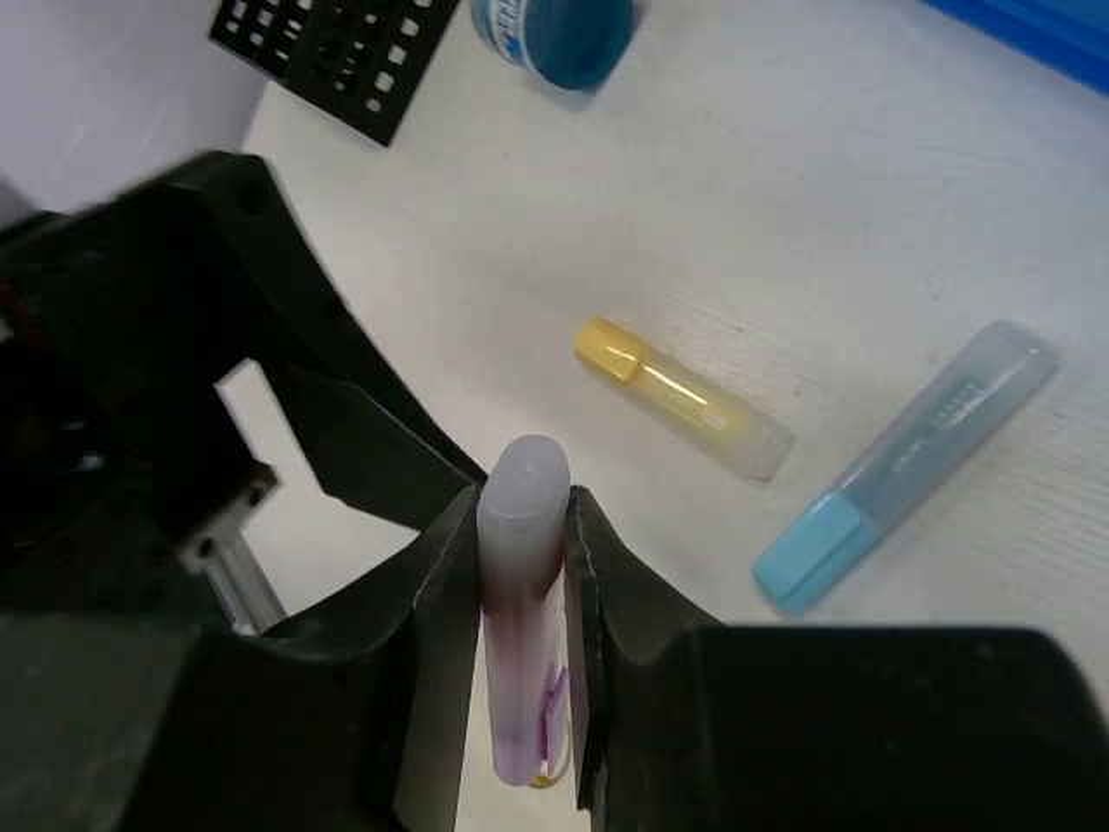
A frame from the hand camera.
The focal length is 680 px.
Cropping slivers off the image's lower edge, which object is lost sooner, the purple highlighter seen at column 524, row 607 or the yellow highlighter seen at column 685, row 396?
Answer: The purple highlighter
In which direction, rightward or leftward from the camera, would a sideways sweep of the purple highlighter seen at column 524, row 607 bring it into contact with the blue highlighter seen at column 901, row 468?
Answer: Rightward
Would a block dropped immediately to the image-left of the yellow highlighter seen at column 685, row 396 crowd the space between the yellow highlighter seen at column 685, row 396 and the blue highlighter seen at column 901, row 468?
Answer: No
